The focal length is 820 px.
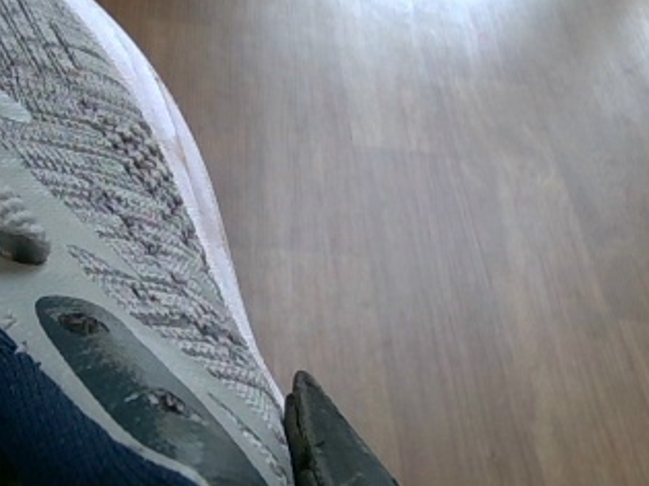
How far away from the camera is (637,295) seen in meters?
0.80

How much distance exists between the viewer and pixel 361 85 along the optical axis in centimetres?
89.2

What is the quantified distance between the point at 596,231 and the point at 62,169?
0.79 metres

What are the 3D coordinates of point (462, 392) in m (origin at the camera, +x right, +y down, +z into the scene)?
(0.107, 0.118, 0.678)

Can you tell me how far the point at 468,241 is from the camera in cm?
78.5

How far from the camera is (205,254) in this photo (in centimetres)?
12.5

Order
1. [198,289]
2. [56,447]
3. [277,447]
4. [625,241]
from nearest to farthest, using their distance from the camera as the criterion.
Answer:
1. [56,447]
2. [277,447]
3. [198,289]
4. [625,241]

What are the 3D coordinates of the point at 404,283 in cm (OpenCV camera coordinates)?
(6.7, 3.5, 73.4)

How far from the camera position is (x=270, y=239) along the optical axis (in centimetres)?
72.7

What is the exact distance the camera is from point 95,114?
0.13m

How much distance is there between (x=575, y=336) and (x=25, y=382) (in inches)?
28.63

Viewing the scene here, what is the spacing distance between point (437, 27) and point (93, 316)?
97.0 centimetres

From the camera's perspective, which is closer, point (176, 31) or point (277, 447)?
point (277, 447)

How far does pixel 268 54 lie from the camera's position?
2.906 feet

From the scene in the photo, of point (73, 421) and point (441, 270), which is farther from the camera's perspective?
point (441, 270)

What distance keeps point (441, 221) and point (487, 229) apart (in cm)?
4.5

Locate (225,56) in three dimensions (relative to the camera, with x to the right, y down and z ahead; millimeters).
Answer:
(-106, -199, 866)

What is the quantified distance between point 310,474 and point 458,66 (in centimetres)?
92.1

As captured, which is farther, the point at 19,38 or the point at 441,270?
the point at 441,270

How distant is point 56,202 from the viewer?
3.82 inches

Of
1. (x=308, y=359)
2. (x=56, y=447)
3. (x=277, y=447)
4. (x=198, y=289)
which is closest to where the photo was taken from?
(x=56, y=447)

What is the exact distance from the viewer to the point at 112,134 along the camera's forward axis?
127 mm

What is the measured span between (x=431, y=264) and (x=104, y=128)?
2.107ft
